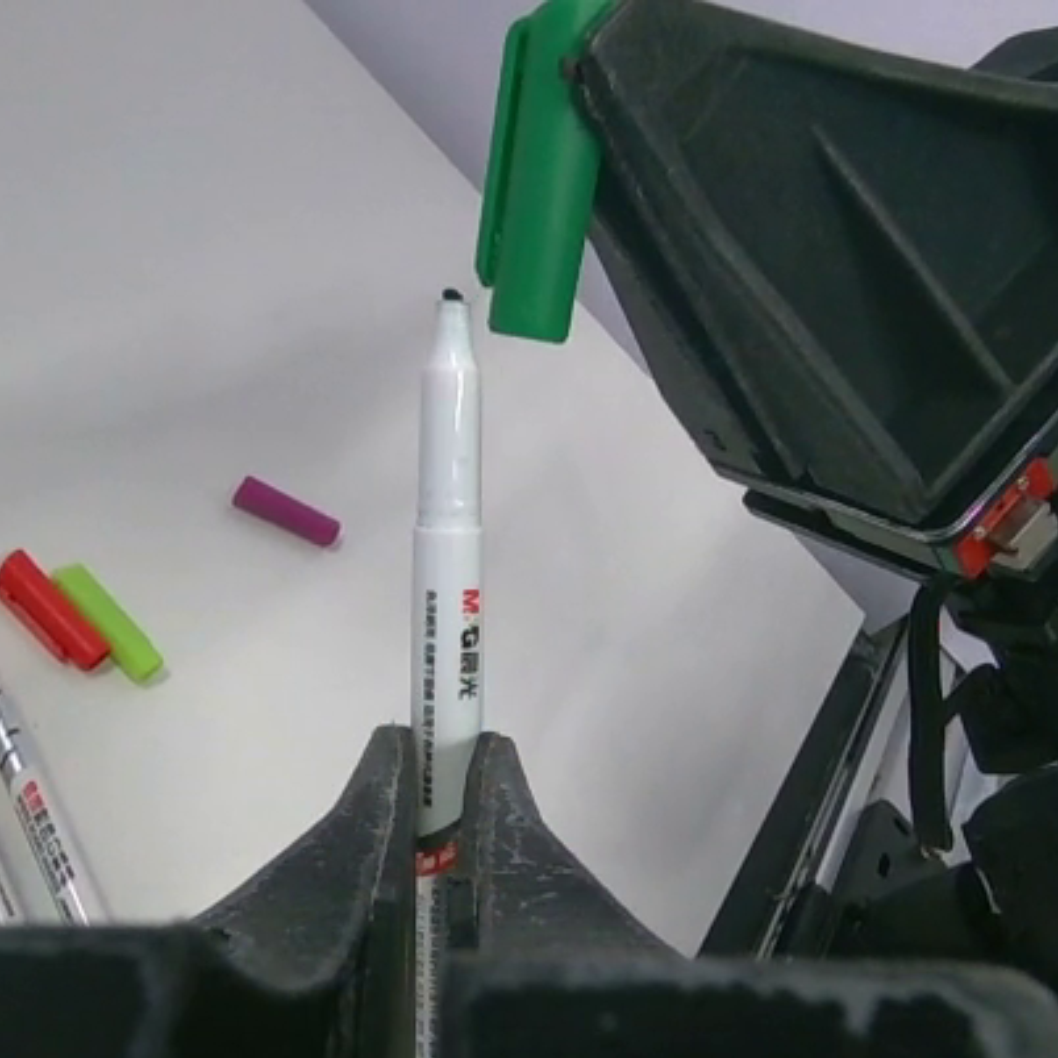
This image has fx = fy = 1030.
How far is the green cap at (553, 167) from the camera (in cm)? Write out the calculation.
Actual size ≈ 1.4 cm
Edges: (490, 159), (594, 173)
Size in the image = √((594 − 490)² + (173 − 159)²) = 105 px
Depth = focal length × actual size ÷ size in the image = 1030 × 1.4 ÷ 105 = 13.7 cm
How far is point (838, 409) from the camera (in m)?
0.144
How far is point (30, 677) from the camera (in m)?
0.303
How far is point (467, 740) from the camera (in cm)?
14.1
